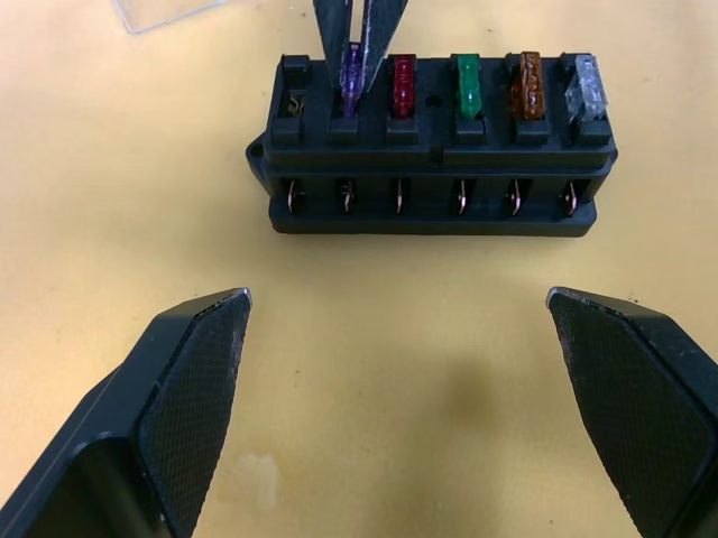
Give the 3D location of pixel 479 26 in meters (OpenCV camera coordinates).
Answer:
(0.046, -0.091, 0.166)

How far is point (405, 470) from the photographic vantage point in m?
0.105

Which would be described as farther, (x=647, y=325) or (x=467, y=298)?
(x=467, y=298)

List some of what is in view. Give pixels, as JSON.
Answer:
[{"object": "clear cover", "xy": [169, 12]}]

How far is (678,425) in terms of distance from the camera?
0.198 feet

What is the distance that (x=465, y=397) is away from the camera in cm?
11.1

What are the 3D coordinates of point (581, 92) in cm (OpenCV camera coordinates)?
(5.7, -4.4, 11.1)

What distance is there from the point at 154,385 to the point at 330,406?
0.059m

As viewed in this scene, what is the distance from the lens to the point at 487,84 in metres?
0.119

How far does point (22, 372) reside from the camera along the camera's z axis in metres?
0.120

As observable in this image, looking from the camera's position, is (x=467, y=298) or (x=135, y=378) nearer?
(x=135, y=378)

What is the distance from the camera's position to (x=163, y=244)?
0.135 meters

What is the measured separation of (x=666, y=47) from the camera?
0.157m

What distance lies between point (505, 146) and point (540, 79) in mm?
20

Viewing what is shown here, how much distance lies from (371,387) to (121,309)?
75 mm

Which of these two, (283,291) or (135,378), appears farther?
(283,291)

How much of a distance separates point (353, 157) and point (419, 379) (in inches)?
2.34

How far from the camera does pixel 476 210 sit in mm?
123
